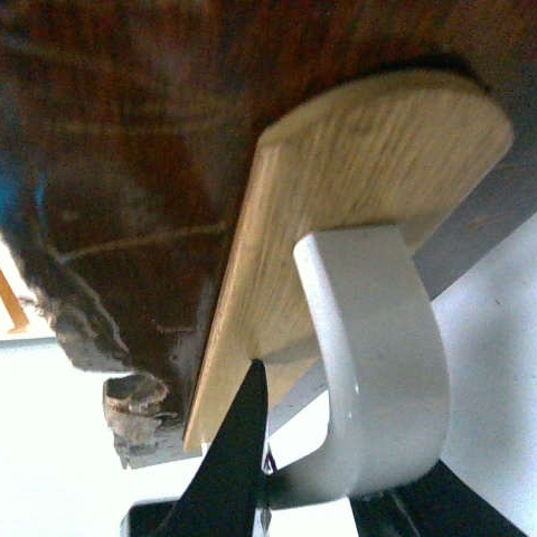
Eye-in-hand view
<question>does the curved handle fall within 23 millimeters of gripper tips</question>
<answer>no</answer>
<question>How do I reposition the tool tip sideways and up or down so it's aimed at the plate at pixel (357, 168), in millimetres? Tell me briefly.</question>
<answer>Correction is 5 millimeters to the right and 55 millimeters up.</answer>
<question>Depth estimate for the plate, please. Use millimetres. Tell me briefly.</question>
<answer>I'd say 50 millimeters.</answer>
